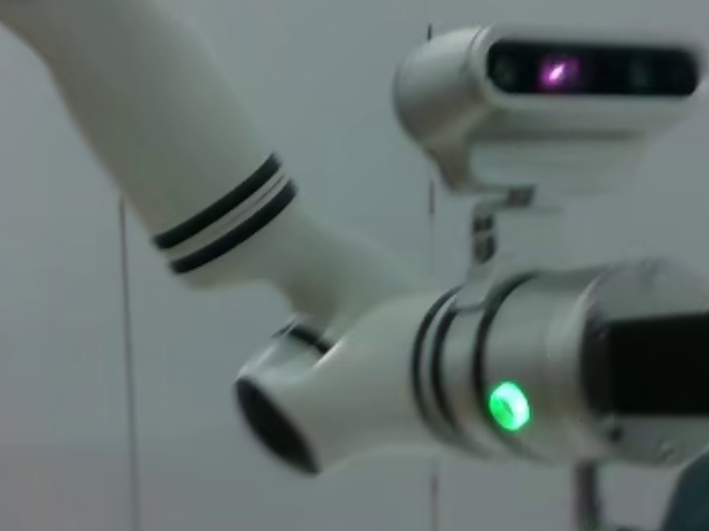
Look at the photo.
How far does the spot at (451,515) lie from the point of view of this shot?
About 1.45m
Find the distance between the spot at (75,352) and the camera.
About 1.44m
If I'm looking through this camera, how far away is the spot at (97,362)?
About 1.44m
is the spot at (231,332) more distant from the lens than the spot at (344,291)
Yes
What's the depth to the spot at (75,313)?
About 1.43m
If I'm looking through this camera, how far away is the spot at (455,521)?
About 1.45m
Work out how far the spot at (97,362) is from the spot at (75,313).
About 0.06m
